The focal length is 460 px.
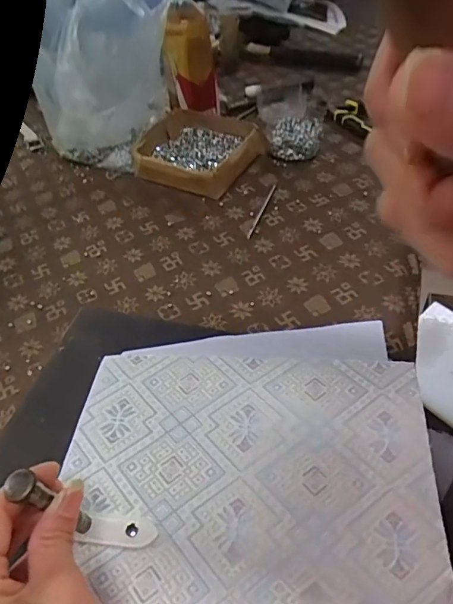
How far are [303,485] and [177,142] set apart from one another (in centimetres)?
47.7

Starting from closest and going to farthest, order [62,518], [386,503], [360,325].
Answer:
[62,518] < [386,503] < [360,325]

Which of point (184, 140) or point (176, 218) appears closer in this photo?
point (176, 218)

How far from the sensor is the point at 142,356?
0.404 m

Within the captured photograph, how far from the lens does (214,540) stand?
0.991 ft

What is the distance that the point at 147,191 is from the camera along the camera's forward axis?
57.6cm

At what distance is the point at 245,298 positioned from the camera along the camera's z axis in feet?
1.485

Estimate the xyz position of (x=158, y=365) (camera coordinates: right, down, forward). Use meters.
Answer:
(-0.059, 0.055, 0.396)

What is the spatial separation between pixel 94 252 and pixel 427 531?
40.8cm

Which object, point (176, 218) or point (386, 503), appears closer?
point (386, 503)

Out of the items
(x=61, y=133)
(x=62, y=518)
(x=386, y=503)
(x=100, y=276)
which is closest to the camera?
(x=62, y=518)

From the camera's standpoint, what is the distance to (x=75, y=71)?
1.692ft

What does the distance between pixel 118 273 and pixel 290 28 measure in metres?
0.579

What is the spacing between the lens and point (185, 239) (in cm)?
51.6

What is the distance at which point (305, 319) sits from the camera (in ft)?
1.418

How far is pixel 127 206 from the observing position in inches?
22.19

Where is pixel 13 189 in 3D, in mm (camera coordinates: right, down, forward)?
(-282, -149, 608)

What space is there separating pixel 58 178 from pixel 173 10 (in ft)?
0.834

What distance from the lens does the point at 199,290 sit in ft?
1.528

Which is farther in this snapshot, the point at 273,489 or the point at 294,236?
the point at 294,236

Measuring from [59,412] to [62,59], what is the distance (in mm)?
384

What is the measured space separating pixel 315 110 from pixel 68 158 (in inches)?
14.08

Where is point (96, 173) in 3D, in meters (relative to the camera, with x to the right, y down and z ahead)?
(-0.173, -0.170, 0.611)
